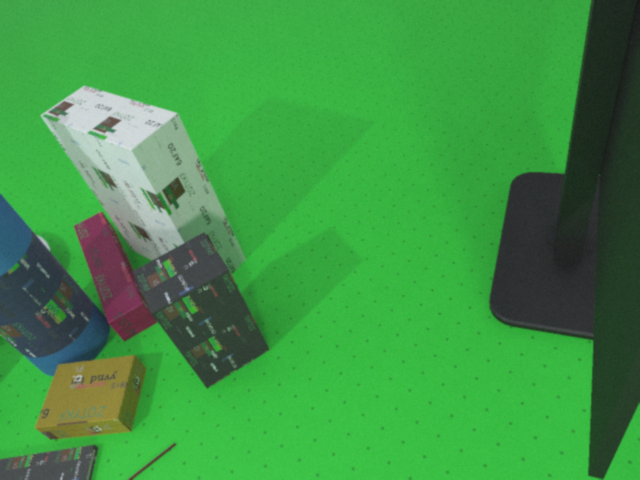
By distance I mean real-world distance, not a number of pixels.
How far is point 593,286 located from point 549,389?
0.384 ft

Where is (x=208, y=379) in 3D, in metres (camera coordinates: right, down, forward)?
(-0.110, 0.138, 0.533)

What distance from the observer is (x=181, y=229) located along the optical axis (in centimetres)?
55.5

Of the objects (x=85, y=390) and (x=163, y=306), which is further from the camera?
(x=85, y=390)

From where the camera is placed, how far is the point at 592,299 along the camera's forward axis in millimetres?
509

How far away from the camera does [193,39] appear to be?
1.126m

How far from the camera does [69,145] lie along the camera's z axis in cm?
57.0

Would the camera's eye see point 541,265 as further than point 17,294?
Yes

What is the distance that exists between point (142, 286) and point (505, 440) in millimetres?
335

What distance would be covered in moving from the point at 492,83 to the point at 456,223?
291mm

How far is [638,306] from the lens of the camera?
0.743 ft

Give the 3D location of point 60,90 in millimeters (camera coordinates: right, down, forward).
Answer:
(-525, -303, 1091)

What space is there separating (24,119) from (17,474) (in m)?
0.749

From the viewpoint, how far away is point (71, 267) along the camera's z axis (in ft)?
2.334

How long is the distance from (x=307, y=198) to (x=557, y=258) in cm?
31.3

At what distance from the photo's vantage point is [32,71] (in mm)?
1187

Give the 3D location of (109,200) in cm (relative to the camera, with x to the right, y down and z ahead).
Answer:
(-24.2, -4.5, 61.9)

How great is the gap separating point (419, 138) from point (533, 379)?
37.9 centimetres

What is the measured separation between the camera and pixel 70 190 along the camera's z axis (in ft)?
2.743

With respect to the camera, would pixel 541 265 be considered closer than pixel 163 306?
No

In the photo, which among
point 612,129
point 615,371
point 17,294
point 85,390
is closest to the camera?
point 615,371

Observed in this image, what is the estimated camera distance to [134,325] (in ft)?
1.965

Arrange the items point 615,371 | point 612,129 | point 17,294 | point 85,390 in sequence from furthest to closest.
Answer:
point 85,390 > point 17,294 > point 612,129 > point 615,371
